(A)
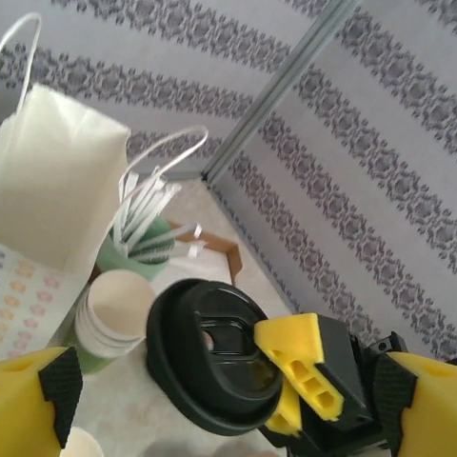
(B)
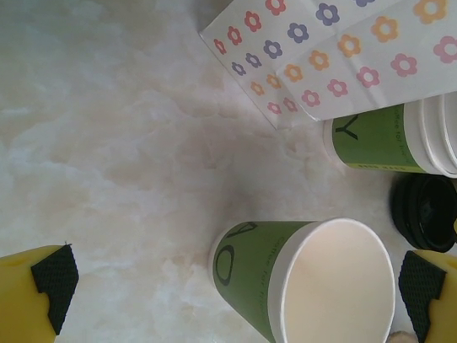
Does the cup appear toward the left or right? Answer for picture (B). right
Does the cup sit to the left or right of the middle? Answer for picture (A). left
